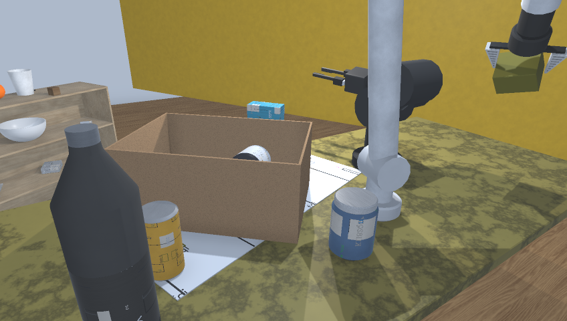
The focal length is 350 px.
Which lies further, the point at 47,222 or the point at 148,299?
the point at 47,222

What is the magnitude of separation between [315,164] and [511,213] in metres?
0.501

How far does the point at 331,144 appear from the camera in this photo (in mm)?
1197

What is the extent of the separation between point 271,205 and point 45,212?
20.45 inches

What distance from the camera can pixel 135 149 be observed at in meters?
0.770

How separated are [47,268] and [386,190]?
658 millimetres

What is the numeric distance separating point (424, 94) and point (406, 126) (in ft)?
1.868

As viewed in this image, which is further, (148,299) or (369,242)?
(369,242)

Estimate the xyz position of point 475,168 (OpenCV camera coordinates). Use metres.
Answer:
(0.569, 0.023, 1.039)

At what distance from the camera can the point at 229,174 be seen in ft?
2.130

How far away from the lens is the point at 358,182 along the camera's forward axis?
0.938 meters

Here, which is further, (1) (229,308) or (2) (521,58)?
(2) (521,58)

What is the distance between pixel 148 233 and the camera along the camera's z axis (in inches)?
21.45

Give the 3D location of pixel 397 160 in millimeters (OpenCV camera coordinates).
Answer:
(234, 1, 719)

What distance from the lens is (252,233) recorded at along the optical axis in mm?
693

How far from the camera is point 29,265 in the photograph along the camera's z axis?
2.032 ft

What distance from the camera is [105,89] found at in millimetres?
1658
